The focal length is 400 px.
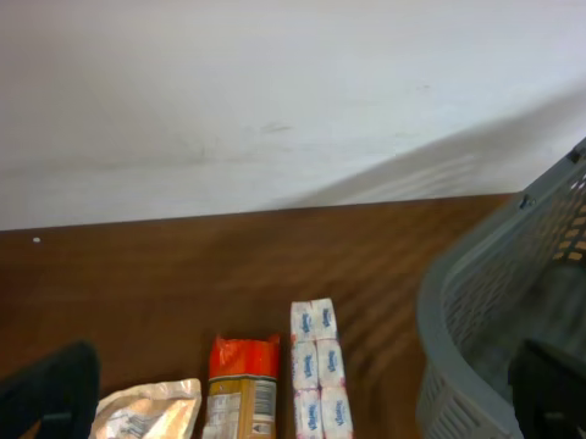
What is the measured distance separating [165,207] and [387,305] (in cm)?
39.7

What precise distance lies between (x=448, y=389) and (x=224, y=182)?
0.476 metres

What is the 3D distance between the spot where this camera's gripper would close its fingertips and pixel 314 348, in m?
0.381

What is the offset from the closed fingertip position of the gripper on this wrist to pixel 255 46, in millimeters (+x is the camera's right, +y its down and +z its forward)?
(-50, -244, 390)

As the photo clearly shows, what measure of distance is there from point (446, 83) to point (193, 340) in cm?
49.5

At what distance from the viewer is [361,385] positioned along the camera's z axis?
1.631 ft

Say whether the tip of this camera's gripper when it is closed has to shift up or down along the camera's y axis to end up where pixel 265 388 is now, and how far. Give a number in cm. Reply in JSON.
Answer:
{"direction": "down", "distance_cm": 16.7}

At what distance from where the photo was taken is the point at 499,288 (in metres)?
0.472

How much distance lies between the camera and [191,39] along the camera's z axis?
1.565 ft

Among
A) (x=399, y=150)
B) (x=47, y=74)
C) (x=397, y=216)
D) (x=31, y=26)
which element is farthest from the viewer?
(x=397, y=216)

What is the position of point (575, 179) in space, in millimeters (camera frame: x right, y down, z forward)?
(280, -39, 372)

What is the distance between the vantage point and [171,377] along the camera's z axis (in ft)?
1.704

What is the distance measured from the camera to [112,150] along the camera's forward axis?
59.0 centimetres

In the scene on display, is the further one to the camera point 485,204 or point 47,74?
point 485,204

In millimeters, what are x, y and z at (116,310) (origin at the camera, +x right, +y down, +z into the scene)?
(-254, 132, 589)

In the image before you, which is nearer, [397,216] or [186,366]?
[186,366]

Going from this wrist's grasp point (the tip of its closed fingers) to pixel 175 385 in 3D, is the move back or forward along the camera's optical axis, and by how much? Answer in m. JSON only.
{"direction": "forward", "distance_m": 0.388}

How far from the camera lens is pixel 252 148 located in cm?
59.8

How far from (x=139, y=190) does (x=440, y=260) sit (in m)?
0.510

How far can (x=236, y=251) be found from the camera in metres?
0.647

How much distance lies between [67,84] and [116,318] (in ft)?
1.047

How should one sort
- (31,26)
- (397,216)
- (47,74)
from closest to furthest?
(31,26), (47,74), (397,216)

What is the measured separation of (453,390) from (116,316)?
19.17 inches

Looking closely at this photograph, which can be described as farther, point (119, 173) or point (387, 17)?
point (119, 173)

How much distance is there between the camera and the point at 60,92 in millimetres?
520

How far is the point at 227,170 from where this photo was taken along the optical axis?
62.8cm

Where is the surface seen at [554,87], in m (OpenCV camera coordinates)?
(0.375, -0.190, 0.540)
